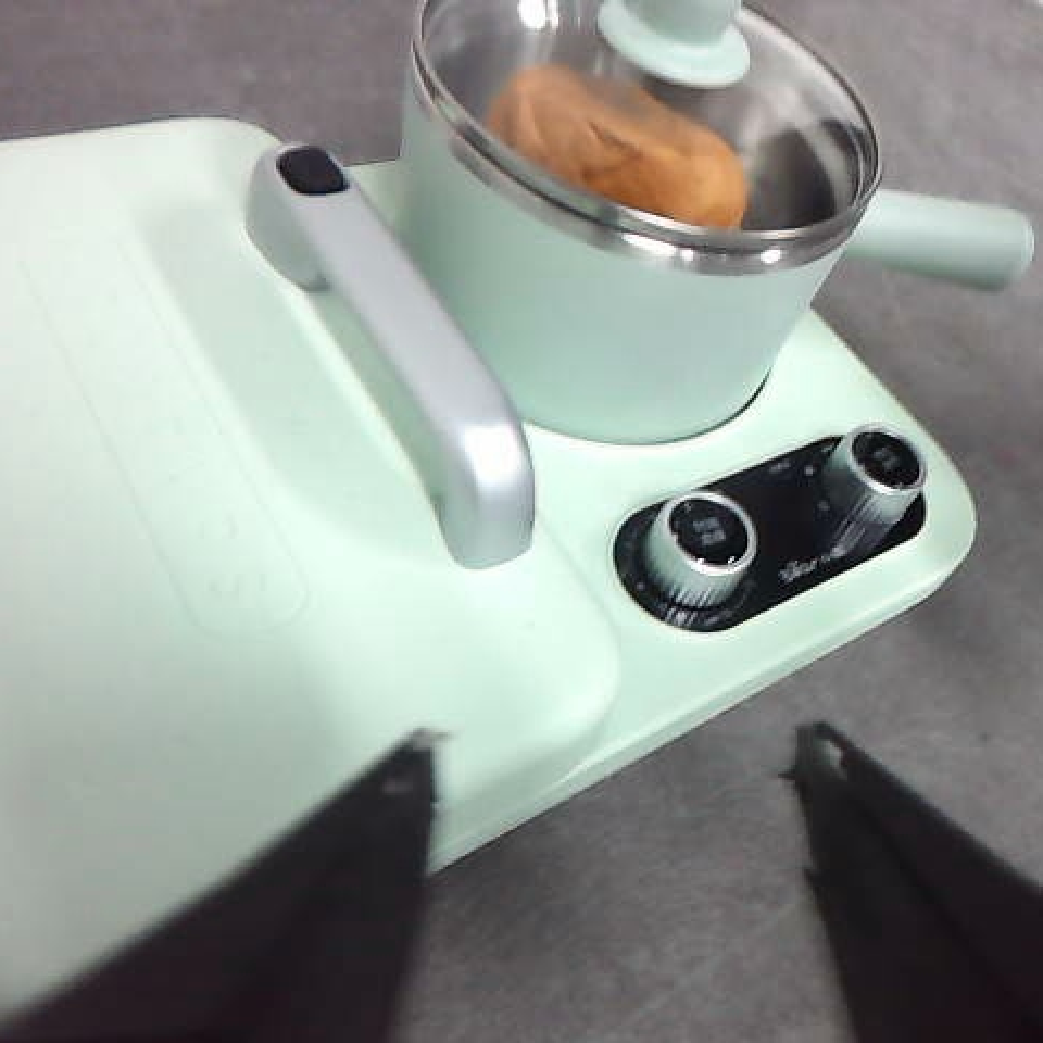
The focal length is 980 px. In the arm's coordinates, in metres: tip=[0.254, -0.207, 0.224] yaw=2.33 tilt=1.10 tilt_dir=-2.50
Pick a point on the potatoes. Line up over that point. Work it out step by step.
Potatoes: pixel (622, 144)
Where the gripper would land: below the picture
Offset right in the picture ≈ 0.009 m
Offset up in the picture ≈ 0.239 m
Picture right, in the arm's axes = (cos(yaw), sin(yaw)) = (cos(2.33), sin(2.33)) = (-0.688, 0.725)
Picture up, in the arm's axes = (-sin(yaw), cos(yaw)) = (-0.725, -0.688)
Move = offset right × picture right + offset up × picture up = 0.009 × (-0.688, 0.725) + 0.239 × (-0.725, -0.688) = (-0.179, -0.158) m
New position = tip + move = (0.254, -0.207) + (-0.179, -0.158) = (0.075, -0.365) m
Distance to move = √((-0.179)² + (-0.158)²) = 0.239 m
Lined up to begin with (within 0.02 m)? 0.239 ≥ 0.02, so no
